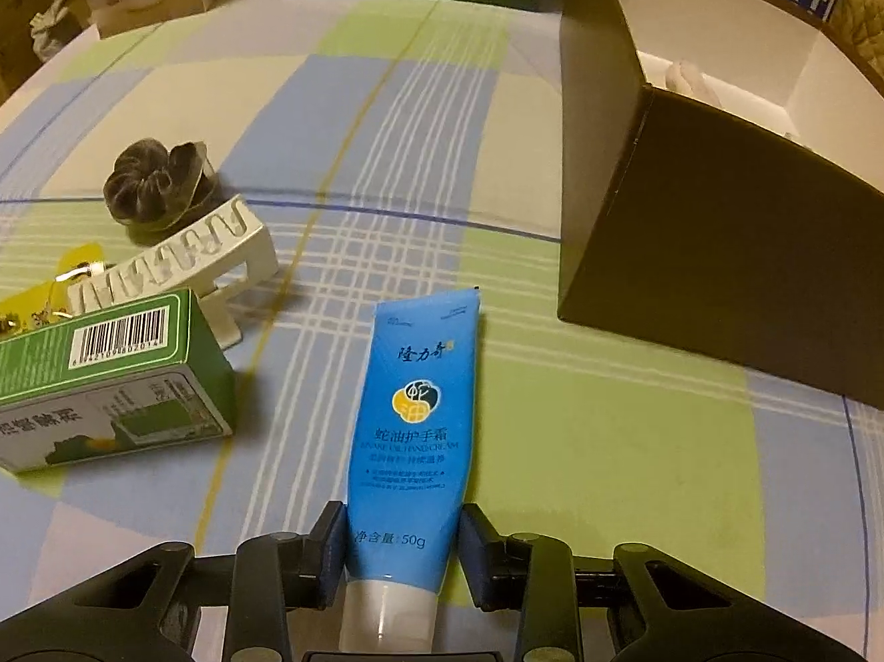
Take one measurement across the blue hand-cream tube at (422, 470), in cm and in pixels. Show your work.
Real size ≈ 3.4 cm
Edges: (349, 464), (468, 475)
Apparent size = √((468 - 349)² + (475 - 464)²) = 120 px
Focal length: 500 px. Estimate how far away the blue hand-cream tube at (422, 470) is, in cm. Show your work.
Depth = focal length · real size / apparent size = 500 · 3.4 / 120 = 14.2 cm
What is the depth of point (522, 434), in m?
0.185
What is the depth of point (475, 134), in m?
0.268
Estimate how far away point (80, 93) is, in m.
0.319
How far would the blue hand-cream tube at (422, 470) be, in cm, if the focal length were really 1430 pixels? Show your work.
Depth = focal length · real size / apparent size = 1430 · 3.4 / 120 = 40.5 cm
